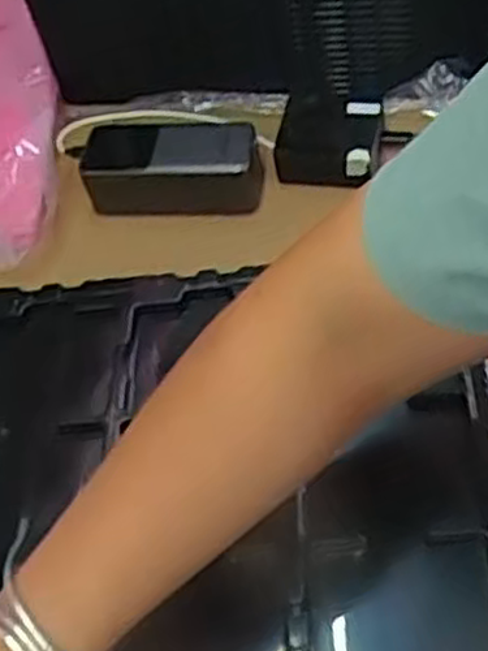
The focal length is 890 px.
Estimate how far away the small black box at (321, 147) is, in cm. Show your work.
Opposite edges: (274, 143), (381, 142)
Physical span ≈ 8.5 cm
Span in pixels = √((381 - 274)² + (143 - 142)²) = 107 px
Distance = focal length × physical span / span in pixels = 890 × 8.5 / 107 = 70.7 cm
